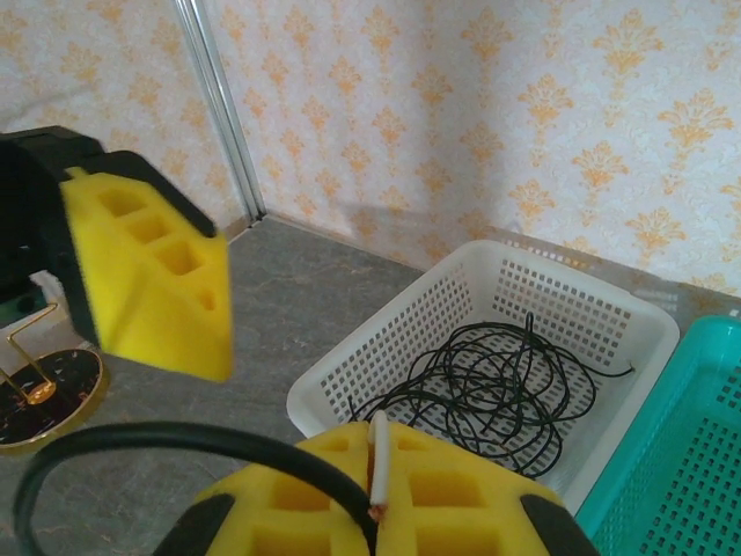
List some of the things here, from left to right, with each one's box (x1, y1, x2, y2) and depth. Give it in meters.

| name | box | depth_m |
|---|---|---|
| white plastic basket | [287, 241, 680, 513] | 0.517 |
| black cable | [349, 313, 633, 478] | 0.530 |
| teal plastic basket | [577, 316, 741, 556] | 0.440 |

